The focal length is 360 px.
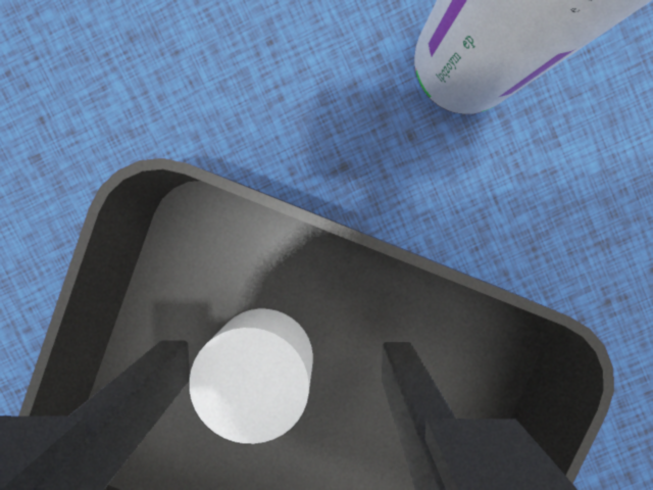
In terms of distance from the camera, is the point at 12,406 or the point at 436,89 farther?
the point at 12,406

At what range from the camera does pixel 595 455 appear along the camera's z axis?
0.638 ft

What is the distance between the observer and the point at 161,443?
19.5 centimetres

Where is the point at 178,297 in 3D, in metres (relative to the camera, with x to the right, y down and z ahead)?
(-0.078, 0.028, 0.188)

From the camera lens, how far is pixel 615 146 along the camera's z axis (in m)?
0.18

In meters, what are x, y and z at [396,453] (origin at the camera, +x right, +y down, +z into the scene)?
(0.038, 0.113, 0.193)

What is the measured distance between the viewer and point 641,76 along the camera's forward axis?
17.8 centimetres

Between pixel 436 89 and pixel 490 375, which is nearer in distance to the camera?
pixel 436 89

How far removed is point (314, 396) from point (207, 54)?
186 mm

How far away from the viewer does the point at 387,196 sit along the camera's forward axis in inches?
7.29

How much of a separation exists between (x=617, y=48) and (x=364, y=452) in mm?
245

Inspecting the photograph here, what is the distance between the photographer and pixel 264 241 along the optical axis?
0.18m

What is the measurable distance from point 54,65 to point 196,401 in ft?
0.60

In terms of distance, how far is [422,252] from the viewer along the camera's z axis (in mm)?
187

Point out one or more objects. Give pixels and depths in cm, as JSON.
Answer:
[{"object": "cylinder", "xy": [253, 377], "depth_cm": 15.8}, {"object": "tray", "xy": [346, 306], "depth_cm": 18.7}]

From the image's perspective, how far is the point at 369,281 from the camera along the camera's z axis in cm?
18.6
